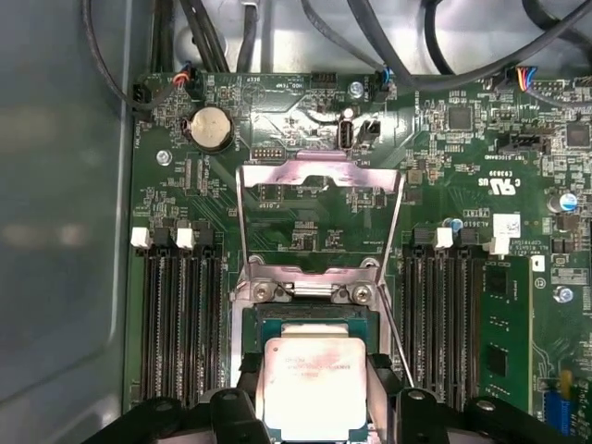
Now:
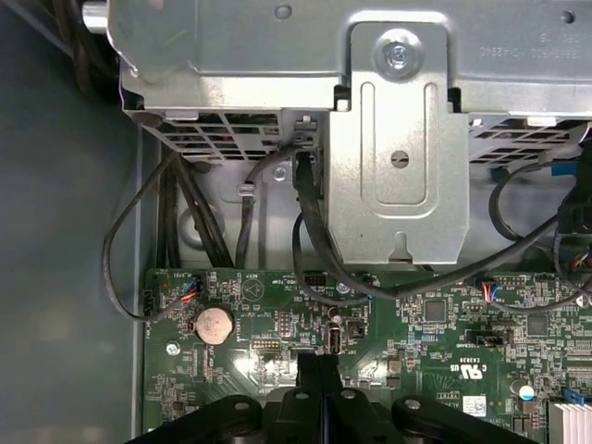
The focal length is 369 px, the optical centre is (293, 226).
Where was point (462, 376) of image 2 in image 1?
[491, 191]
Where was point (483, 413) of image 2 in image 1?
[517, 234]
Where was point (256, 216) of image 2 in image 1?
[259, 34]
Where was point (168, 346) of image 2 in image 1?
[159, 153]
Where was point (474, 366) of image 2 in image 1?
[506, 181]
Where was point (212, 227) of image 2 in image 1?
[211, 36]
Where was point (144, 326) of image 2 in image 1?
[133, 134]
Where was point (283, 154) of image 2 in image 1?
out of view
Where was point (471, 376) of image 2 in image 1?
[502, 192]
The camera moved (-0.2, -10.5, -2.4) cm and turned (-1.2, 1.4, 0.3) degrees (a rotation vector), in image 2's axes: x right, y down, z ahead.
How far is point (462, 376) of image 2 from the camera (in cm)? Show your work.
Match in image 1: (491, 191)
Lens distortion: small
Without the rotation = (491, 191) rotated by (1.2, -1.4, -0.3) degrees = (480, 183)
Disparity in y = 183 − 376 = -193 px
Pixels from centre = 183 − 226 = -43 px
Depth = (focal length × move down − pixels from centre × move ahead) ÷ disparity = (369 × (-10.5) − (-43) × (-2.4)) ÷ (-193) = (-3874.5 − 103.2) ÷ (-193) = -3977.7 ÷ (-193) = 20.6 cm
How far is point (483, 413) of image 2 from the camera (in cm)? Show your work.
Match in image 1: (517, 234)
Lens distortion: small
Without the rotation = (517, 234) rotated by (1.2, -1.4, -0.3) degrees = (505, 225)
Disparity in y = 225 − 413 = -188 px
Pixels from centre = 225 − 226 = -1 px
Depth = (focal length × move down − pixels from centre × move ahead) ÷ disparity = (369 × (-10.5) − (-1) × (-2.4)) ÷ (-188) = (-3874.5 − 2.4) ÷ (-188) = -3876.9 ÷ (-188) = 20.6 cm
